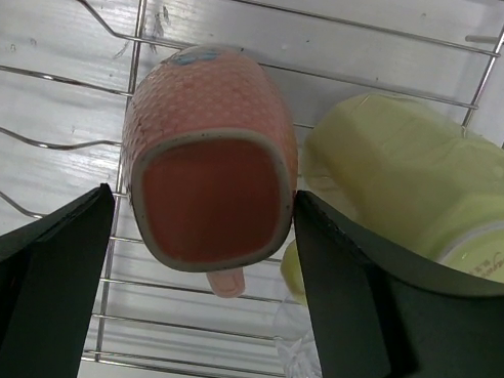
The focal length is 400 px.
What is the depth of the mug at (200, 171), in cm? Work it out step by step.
Actual size ≈ 5.7 cm
Opposite edges: (124, 171), (296, 171)
Size in pixels = 296 − 124 = 172 px
Distance = focal length × actual size / size in pixels = 400 × 5.7 / 172 = 13.3 cm
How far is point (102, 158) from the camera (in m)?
0.259
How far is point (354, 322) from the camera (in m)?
0.084
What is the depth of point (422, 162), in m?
0.141
